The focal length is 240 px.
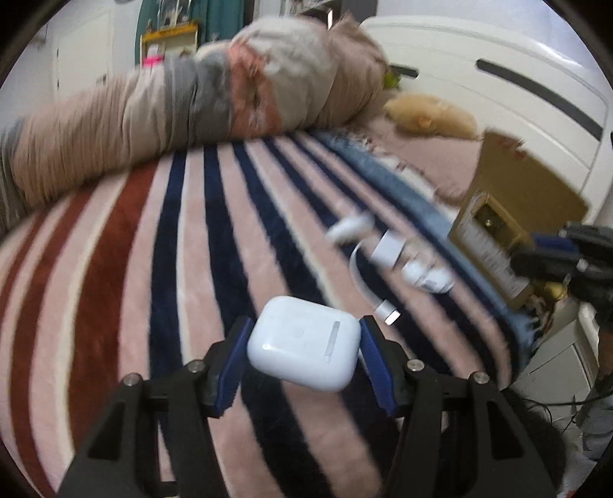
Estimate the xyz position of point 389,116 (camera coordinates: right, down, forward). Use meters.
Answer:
(0.232, -0.395, 0.532)

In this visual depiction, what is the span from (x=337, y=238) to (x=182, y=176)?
31.6 cm

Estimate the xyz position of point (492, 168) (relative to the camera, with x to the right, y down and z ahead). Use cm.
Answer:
(21.2, -10.3, 18.8)

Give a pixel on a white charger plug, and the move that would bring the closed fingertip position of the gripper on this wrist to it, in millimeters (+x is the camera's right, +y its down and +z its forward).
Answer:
[387,248], offset (95, -48, 128)

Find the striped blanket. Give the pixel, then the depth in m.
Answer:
(154, 248), 0.238 m

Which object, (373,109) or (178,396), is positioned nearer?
(178,396)

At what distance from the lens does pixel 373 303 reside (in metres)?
0.216

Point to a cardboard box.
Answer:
[509, 214]

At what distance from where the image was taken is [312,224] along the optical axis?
29.3 centimetres

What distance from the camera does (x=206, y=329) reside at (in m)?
0.180

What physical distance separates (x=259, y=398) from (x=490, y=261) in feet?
1.002

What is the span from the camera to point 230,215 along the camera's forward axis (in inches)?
11.49

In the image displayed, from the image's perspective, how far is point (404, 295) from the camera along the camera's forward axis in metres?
0.225

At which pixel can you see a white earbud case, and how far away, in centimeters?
(305, 347), 9.8 centimeters

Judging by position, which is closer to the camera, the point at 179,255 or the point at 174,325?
the point at 174,325

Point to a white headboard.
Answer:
(516,76)

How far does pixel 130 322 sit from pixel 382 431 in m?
0.233

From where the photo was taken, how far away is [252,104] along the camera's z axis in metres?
0.453

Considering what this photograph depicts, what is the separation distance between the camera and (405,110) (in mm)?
435

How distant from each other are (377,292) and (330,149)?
0.398 metres

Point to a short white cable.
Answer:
(363, 284)

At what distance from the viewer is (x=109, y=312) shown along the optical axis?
16.9 cm

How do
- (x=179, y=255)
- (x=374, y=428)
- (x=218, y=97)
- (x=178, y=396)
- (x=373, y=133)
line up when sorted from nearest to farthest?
(x=178, y=396) → (x=374, y=428) → (x=179, y=255) → (x=218, y=97) → (x=373, y=133)
